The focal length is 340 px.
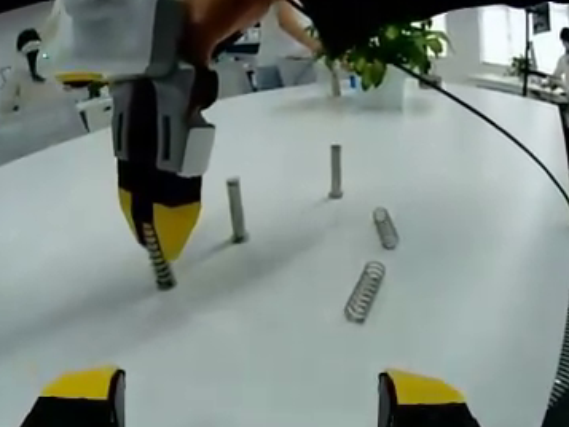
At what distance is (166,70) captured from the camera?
162 millimetres

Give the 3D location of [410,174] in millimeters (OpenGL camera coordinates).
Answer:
(170, 53, -431)

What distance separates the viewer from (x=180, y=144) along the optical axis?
0.596 feet

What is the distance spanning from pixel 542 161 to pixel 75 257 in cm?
71.0

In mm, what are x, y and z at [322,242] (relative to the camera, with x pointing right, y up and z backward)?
(33, -26, -292)

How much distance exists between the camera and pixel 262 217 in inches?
13.48

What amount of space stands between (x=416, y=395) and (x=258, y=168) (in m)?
0.422

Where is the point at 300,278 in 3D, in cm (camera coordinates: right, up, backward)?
(1.2, -4.8, -25.0)

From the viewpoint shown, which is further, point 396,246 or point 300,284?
point 396,246

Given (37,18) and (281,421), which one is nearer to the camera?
(281,421)

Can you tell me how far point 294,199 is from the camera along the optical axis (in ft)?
1.231

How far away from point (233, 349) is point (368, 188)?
0.267m

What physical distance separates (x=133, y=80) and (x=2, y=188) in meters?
0.610

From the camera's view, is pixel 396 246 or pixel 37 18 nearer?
pixel 396 246

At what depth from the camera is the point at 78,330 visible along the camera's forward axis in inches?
7.83

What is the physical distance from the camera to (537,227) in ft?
0.943

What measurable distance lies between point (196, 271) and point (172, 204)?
83 mm

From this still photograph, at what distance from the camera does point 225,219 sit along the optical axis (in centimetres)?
34.4

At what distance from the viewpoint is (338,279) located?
24.5 cm

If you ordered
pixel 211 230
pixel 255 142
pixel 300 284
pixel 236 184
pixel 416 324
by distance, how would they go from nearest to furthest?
pixel 416 324, pixel 300 284, pixel 236 184, pixel 211 230, pixel 255 142

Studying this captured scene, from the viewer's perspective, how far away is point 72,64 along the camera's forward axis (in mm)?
128

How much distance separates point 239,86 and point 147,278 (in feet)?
8.680

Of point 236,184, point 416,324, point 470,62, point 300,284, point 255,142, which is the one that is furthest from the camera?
point 470,62
